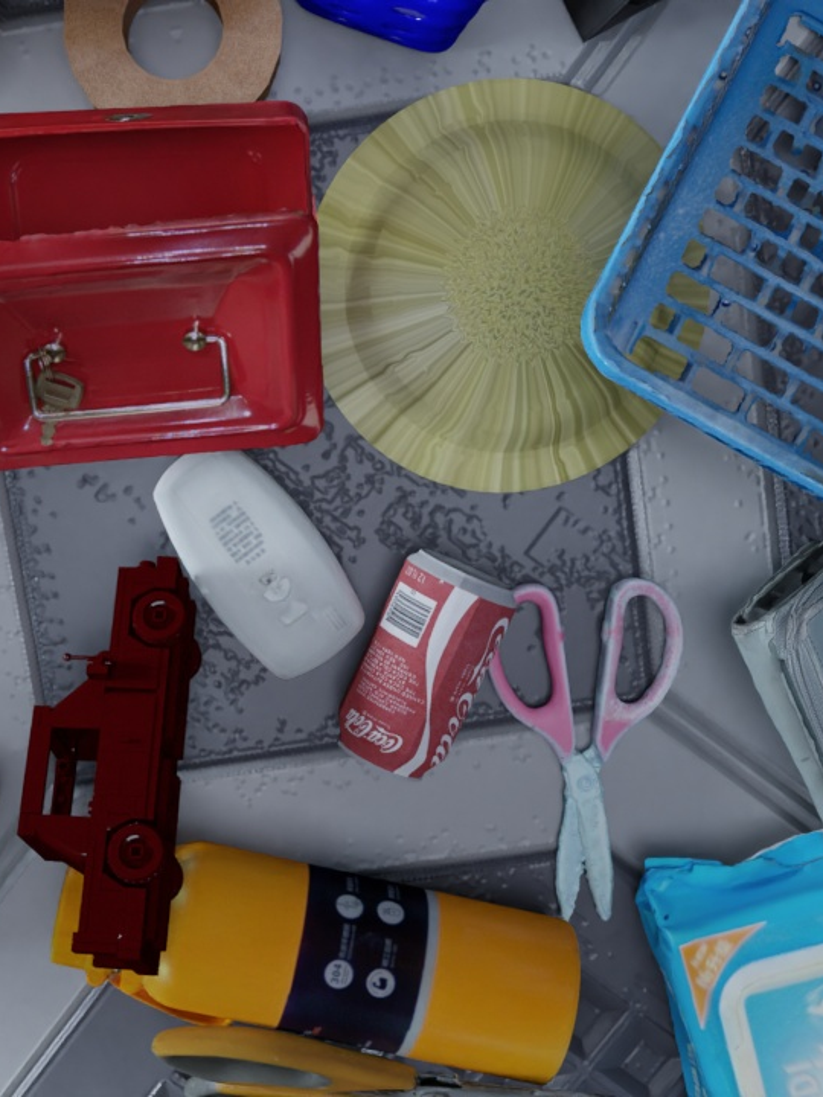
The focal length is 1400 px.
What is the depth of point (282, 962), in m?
0.604
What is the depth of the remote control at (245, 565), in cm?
64.0
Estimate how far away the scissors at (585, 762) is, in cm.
66.0
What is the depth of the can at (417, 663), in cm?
63.4
